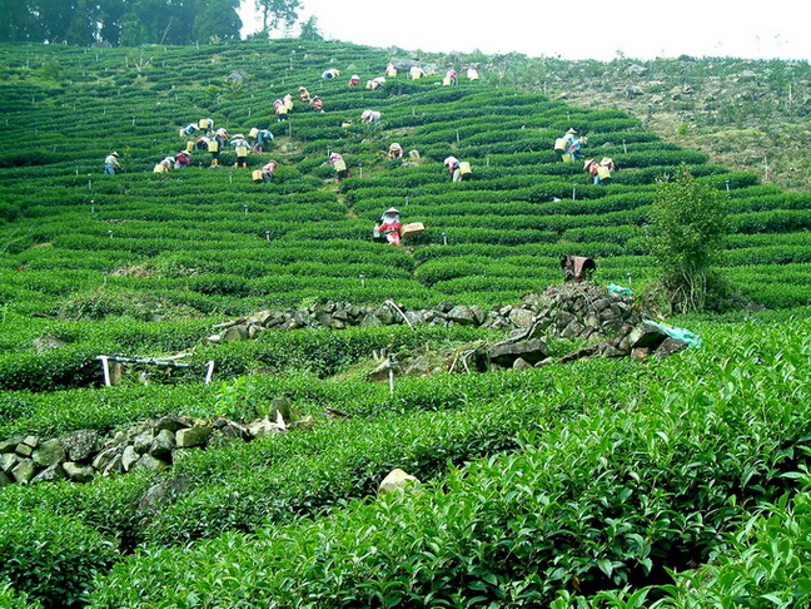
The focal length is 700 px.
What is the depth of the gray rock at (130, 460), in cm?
1018.8
